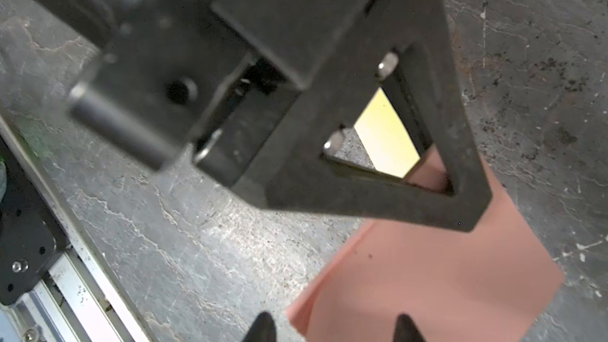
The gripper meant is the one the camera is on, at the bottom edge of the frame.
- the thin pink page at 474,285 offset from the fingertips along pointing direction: 2.5 cm
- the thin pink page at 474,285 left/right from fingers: right: 4.5 cm
